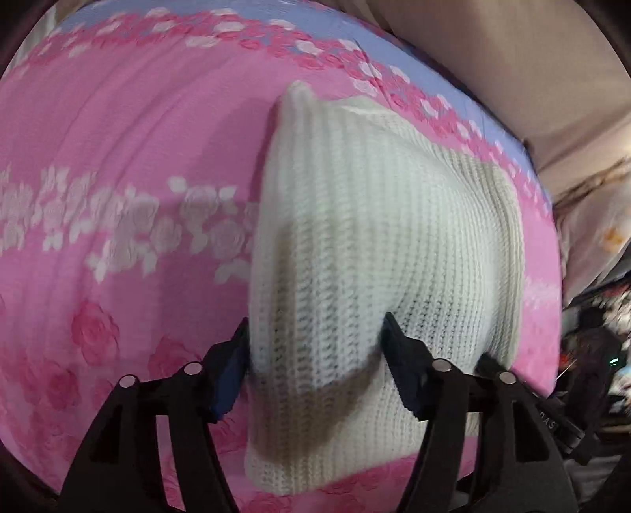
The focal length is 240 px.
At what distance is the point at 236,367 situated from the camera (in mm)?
83

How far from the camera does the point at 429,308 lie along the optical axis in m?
0.112

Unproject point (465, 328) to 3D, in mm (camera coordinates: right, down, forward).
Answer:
(91, 41, 121)

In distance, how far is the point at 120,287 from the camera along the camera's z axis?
10.3 cm

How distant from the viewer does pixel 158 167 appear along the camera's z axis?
124 mm

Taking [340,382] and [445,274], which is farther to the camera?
[445,274]

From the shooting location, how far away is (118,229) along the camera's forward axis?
0.107 m

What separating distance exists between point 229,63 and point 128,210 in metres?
0.168

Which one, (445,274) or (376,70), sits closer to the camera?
(445,274)

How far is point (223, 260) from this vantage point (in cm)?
13.2

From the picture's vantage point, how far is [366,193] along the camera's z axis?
0.343ft

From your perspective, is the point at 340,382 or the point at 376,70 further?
the point at 376,70

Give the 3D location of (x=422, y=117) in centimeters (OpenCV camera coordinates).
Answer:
(15.0, -19.4, 26.6)

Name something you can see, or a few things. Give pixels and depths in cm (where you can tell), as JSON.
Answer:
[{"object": "white ribbed-knit small garment", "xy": [379, 245], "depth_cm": 10.2}, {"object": "pale blue band", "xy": [394, 56]}, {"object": "beige draped fabric", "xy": [493, 59]}]

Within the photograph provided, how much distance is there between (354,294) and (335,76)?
0.820 feet

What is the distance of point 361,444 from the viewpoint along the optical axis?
89 millimetres

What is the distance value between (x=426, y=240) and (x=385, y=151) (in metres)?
0.051

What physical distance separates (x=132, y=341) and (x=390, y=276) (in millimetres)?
137
